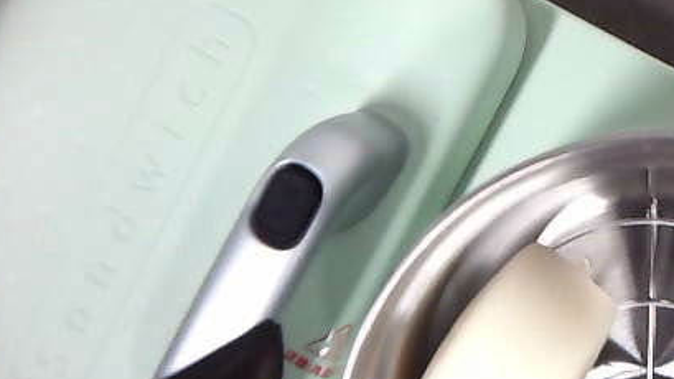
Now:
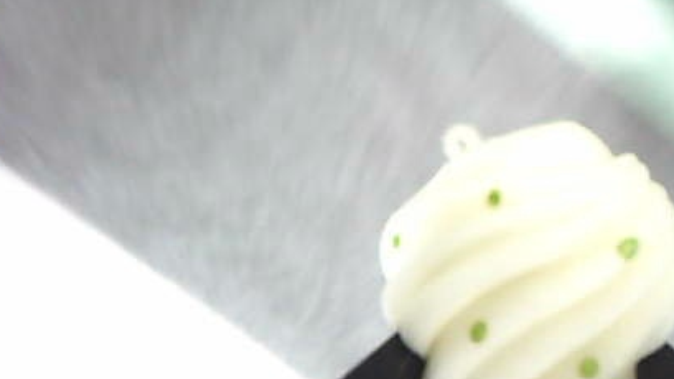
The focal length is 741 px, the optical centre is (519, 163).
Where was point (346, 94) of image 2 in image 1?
out of view
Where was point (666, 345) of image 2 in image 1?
on the gripper
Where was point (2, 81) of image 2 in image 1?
out of view
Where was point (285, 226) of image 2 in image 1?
out of view
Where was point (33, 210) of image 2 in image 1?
out of view
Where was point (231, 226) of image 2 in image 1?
out of view
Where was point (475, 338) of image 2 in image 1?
out of view
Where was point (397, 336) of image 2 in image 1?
on the gripper
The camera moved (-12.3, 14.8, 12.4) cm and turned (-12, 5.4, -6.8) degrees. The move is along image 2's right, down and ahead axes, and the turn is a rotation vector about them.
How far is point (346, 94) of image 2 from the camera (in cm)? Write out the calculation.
Match in image 1: out of view, so can't triangulate
Estimated depth ≈ 23.4 cm
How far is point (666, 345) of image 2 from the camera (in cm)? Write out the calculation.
Match in image 1: it moves with the camera, so can't triangulate
Estimated depth ≈ 11.0 cm
